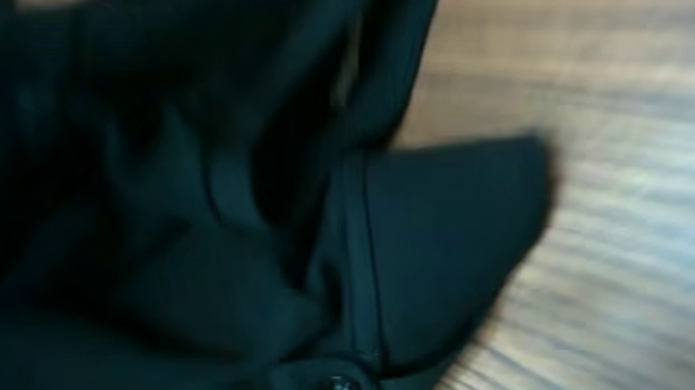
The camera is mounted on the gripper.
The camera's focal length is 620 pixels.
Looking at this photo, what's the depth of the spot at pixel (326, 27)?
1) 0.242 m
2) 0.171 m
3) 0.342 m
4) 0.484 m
1

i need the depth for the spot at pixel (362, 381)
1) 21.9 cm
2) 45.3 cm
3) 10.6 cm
1

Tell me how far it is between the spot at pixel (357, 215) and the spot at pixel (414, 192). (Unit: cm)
2.3 cm

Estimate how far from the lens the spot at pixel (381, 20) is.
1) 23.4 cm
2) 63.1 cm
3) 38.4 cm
1

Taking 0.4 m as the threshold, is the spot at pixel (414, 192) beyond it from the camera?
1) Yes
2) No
2

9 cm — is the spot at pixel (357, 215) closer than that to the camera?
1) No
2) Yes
1

